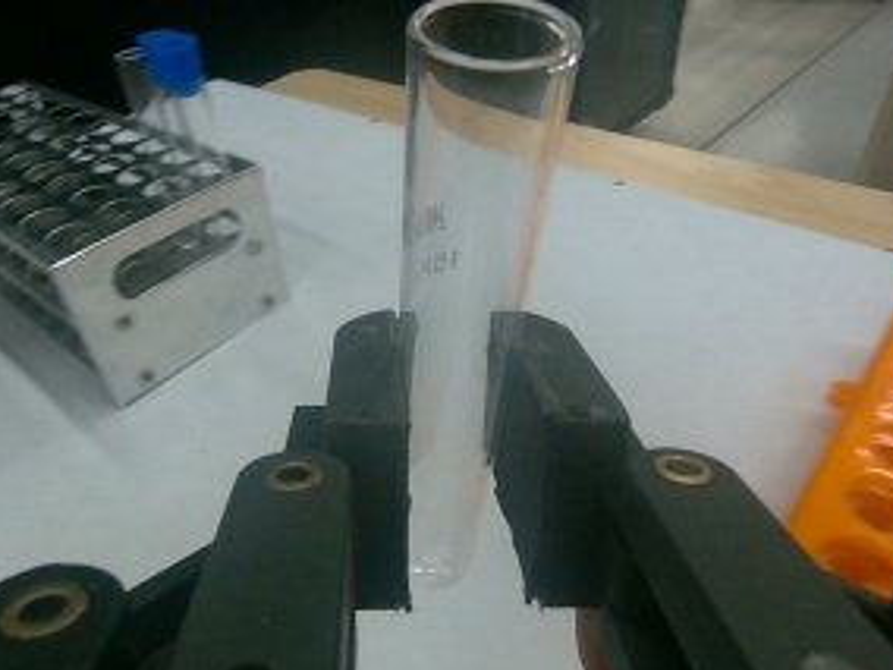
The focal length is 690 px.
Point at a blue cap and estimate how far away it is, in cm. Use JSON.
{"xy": [171, 48], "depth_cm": 26.8}
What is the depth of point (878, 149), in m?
1.35
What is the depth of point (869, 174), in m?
1.39
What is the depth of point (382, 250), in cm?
37.8
